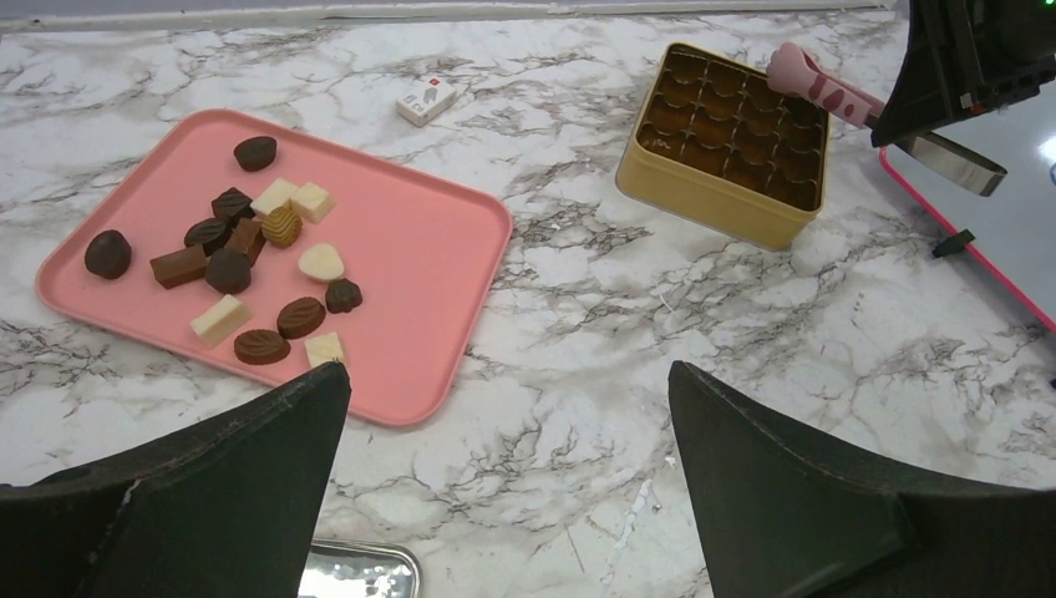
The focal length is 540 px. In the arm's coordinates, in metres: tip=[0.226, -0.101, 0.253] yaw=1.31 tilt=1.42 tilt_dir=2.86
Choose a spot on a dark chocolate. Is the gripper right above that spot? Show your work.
Dark chocolate: pixel (229, 277)
Going straight down, the gripper lands at: (467, 526)
Offset right in the picture ~ -0.185 m
Offset up in the picture ~ 0.164 m
Picture right, in the arm's axes = (cos(yaw), sin(yaw)) = (cos(1.31), sin(1.31)) = (0.258, 0.966)
Picture up, in the arm's axes = (-sin(yaw), cos(yaw)) = (-0.966, 0.258)
Move = offset right * picture right + offset up * picture up = -0.185 * (0.258, 0.966) + 0.164 * (-0.966, 0.258) = (-0.206, -0.136) m
New position = tip + move = (0.226, -0.101) + (-0.206, -0.136) = (0.020, -0.237) m
Length of the move = sqrt((-0.206)**2 + (-0.136)**2) = 0.247 m
Lined up (within 0.02 m)? 0.247 >= 0.02, so no
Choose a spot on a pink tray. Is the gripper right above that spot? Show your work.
Pink tray: pixel (416, 229)
Going straight down, the gripper lands at: (467, 526)
Offset right in the picture ~ -0.058 m
Offset up in the picture ~ 0.235 m
Picture right, in the arm's axes = (cos(yaw), sin(yaw)) = (cos(1.31), sin(1.31)) = (0.258, 0.966)
Picture up, in the arm's axes = (-sin(yaw), cos(yaw)) = (-0.966, 0.258)
Move = offset right * picture right + offset up * picture up = -0.058 * (0.258, 0.966) + 0.235 * (-0.966, 0.258) = (-0.242, 0.005) m
New position = tip + move = (0.226, -0.101) + (-0.242, 0.005) = (-0.016, -0.096) m
Length of the move = sqrt((-0.242)**2 + 0.005**2) = 0.242 m
Lined up (within 0.02 m)? 0.242 >= 0.02, so no
